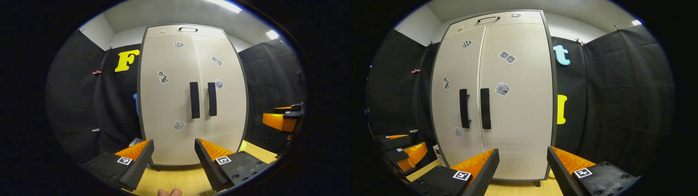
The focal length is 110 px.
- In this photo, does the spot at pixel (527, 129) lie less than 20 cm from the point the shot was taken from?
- no
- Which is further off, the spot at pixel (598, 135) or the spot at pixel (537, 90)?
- the spot at pixel (598, 135)
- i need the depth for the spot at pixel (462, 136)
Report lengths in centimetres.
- 34.6 cm
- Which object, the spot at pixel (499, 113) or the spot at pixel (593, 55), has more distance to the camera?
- the spot at pixel (593, 55)
